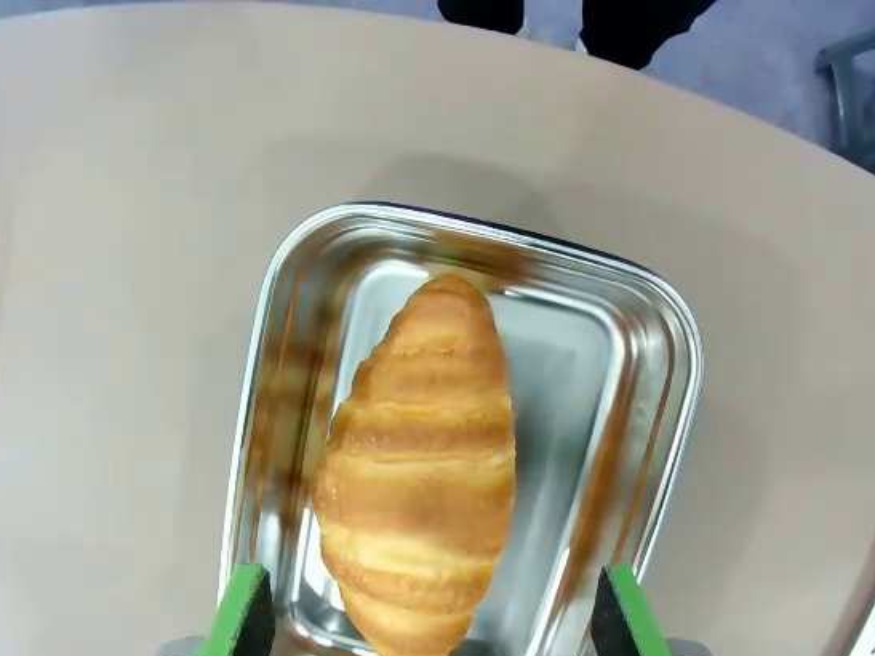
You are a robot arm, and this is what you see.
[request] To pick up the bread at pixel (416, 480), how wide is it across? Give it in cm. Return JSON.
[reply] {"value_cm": 6.5}
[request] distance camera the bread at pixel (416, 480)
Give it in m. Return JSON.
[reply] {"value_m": 0.173}
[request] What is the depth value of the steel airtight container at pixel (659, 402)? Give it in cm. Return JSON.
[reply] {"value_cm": 16.7}
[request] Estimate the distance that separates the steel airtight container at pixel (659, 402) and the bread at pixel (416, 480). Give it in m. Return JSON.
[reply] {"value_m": 0.077}
